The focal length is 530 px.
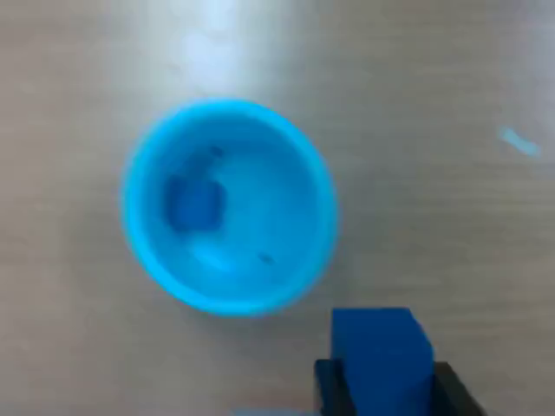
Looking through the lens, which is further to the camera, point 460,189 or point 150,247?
point 460,189

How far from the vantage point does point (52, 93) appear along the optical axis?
0.324m

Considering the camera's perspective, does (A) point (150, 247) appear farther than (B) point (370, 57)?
No

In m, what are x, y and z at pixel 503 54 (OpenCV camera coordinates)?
(0.134, -0.092, 0.316)

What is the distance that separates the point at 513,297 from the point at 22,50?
33.1 cm

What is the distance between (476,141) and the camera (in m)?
0.318

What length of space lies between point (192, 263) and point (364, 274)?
4.08 inches

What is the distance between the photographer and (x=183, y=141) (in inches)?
11.31

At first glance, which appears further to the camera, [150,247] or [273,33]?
[273,33]

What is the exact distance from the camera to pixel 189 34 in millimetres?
320

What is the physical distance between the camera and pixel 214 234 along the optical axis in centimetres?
31.6

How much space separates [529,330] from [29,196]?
313 mm

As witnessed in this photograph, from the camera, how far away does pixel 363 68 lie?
318 mm

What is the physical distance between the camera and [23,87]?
0.324 meters

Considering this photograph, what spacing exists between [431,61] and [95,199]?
21.8 cm

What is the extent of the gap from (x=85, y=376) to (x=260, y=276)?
128mm

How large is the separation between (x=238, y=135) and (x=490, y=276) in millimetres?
172

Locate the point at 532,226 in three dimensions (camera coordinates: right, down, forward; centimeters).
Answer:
(15.3, 1.0, 31.9)

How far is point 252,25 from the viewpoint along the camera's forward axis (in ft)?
1.047

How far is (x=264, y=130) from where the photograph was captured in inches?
10.48

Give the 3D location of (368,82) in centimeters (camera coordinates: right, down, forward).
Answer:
(5.5, -7.6, 31.9)
